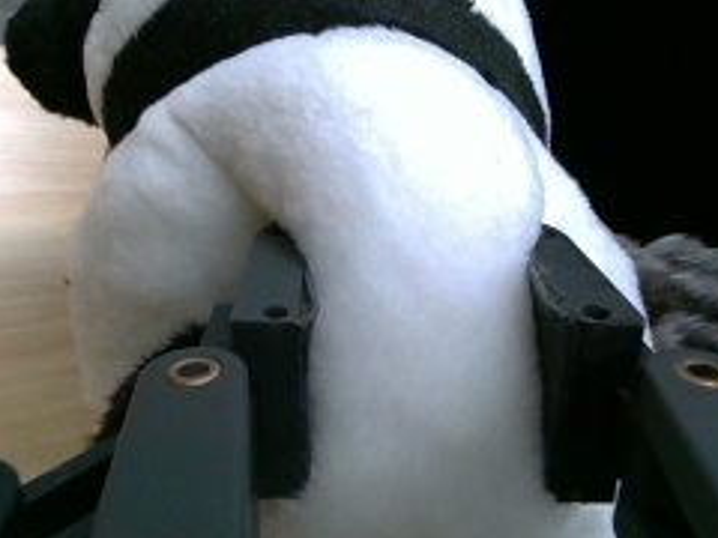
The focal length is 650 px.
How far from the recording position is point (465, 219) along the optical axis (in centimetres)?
9.0

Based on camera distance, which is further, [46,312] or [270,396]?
[46,312]

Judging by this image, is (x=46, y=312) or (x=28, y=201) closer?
(x=46, y=312)

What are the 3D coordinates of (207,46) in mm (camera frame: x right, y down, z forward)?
(-25, -38, 108)

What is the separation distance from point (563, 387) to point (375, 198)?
1.36 inches

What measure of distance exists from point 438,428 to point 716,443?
0.034 metres

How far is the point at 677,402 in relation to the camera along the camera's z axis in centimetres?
7.0

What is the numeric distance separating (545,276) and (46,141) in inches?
11.56

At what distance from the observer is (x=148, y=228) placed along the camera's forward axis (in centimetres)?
10.0

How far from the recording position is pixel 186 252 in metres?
0.101

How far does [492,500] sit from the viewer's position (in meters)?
0.089

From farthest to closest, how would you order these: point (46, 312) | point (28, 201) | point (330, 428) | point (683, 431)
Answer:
point (28, 201) > point (46, 312) > point (330, 428) > point (683, 431)

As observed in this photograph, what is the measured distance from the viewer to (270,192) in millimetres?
93

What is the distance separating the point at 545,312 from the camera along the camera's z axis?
0.088 m

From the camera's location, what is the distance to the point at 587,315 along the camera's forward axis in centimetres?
8.3

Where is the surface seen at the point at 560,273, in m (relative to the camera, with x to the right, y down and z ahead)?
(0.028, 0.001, 0.091)

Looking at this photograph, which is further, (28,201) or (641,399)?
(28,201)

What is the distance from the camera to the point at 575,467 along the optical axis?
8.6cm

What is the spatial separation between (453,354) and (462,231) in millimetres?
17

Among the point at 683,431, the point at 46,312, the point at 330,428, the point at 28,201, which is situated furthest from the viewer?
the point at 28,201

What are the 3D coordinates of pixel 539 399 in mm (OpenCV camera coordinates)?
(25, 18, 90)
